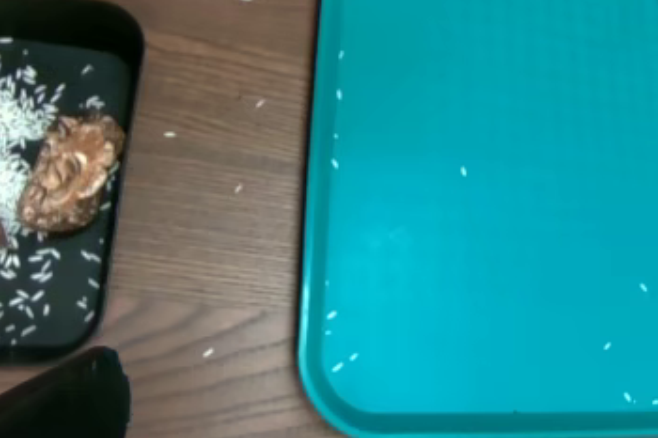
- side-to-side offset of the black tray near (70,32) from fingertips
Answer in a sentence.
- I need to move sideways to line up with the black tray near (70,32), and the move is 19cm left.
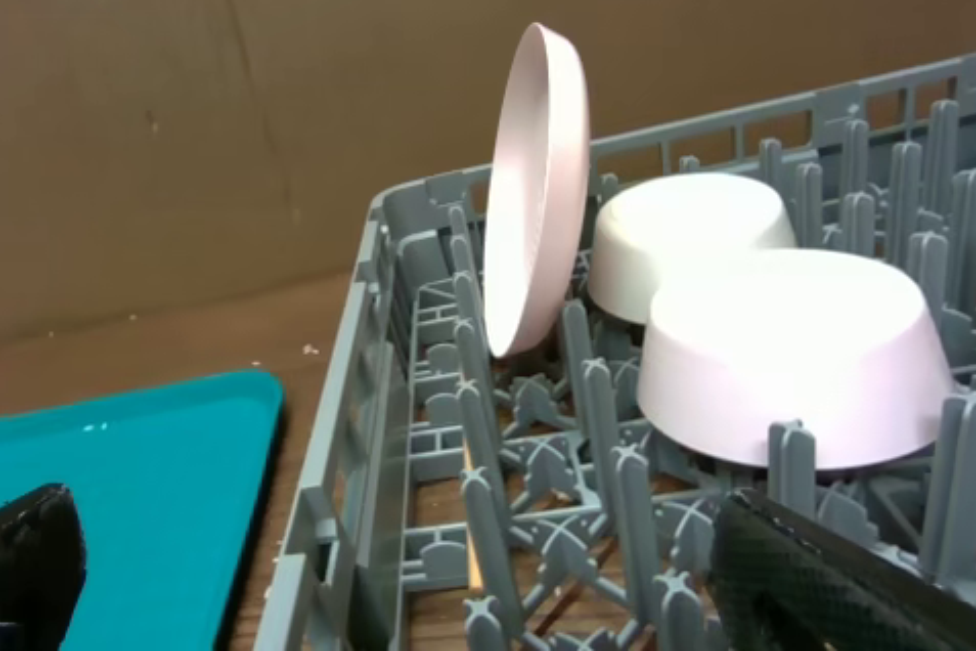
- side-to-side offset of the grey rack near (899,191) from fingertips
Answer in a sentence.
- I need to move sideways to line up with the grey rack near (899,191), and the move is 29cm right.
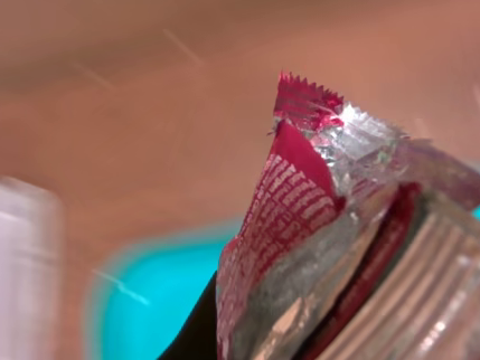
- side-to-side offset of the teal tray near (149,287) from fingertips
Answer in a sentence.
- I need to move sideways to line up with the teal tray near (149,287), and the move is 6cm left.
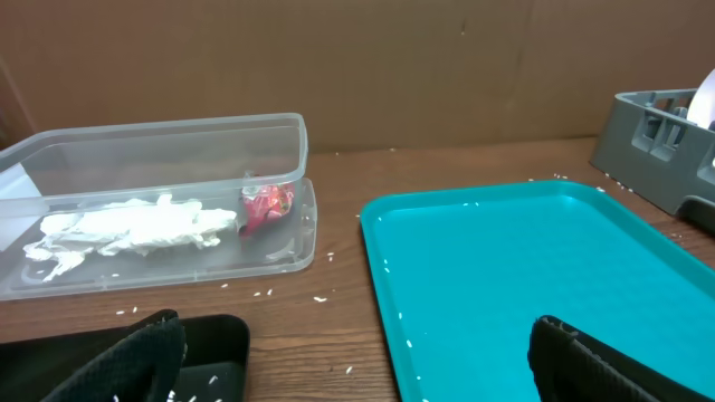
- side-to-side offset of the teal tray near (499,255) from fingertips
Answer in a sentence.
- I need to move sideways to line up with the teal tray near (499,255), and the move is 15cm right.
